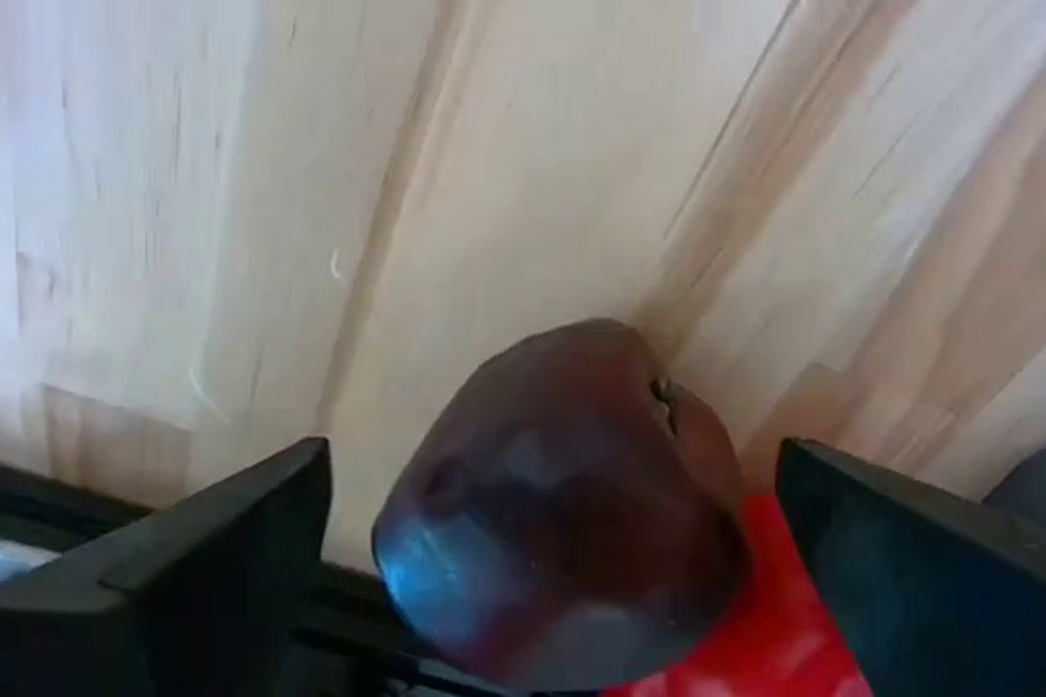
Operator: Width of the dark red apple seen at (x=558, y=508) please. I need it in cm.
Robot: 7.1
